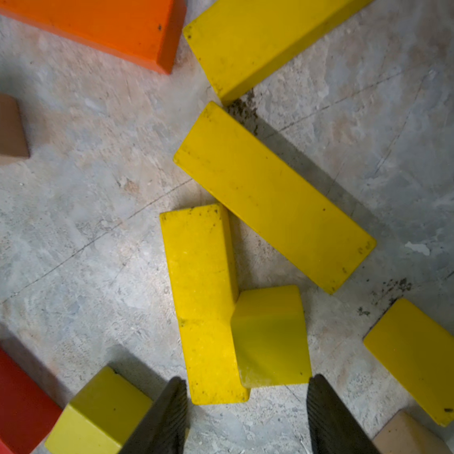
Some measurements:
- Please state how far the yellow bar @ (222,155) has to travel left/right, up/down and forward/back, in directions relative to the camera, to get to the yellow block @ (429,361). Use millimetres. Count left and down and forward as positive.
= -87, 81, 0
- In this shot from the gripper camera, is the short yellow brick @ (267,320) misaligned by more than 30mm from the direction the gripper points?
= no
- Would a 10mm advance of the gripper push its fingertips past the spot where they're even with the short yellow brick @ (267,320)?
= no
